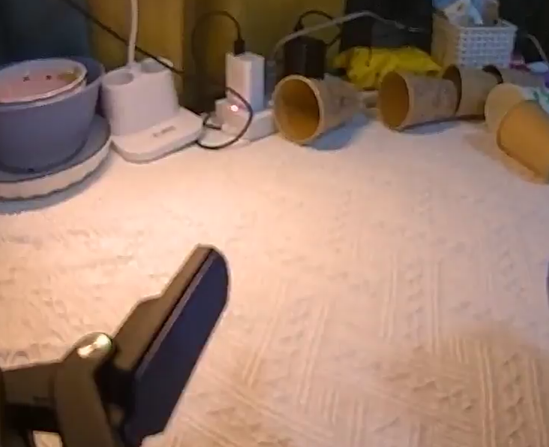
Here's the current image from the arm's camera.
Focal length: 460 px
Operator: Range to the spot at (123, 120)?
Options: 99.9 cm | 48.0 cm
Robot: 48.0 cm
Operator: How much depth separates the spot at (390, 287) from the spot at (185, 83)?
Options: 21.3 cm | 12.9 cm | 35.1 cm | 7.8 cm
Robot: 21.3 cm
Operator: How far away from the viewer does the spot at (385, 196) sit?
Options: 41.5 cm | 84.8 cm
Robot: 41.5 cm
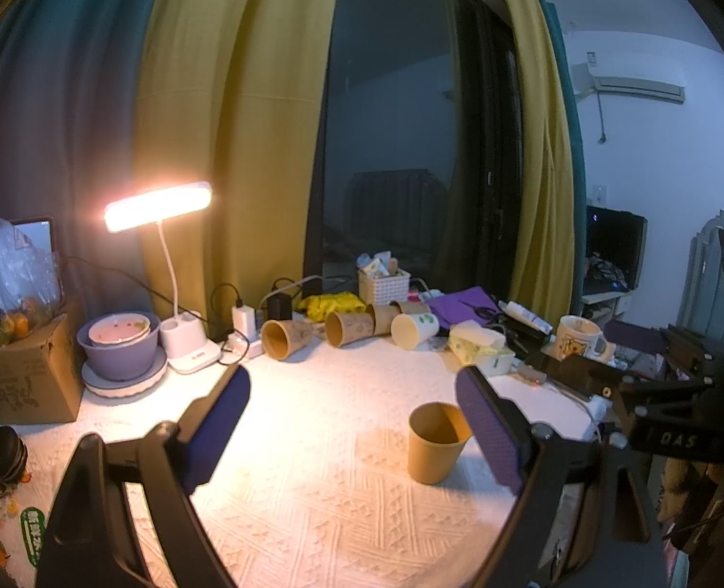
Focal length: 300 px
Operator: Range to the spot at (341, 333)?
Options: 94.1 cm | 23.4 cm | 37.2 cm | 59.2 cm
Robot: 59.2 cm
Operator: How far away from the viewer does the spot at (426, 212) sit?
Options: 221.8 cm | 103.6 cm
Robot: 103.6 cm
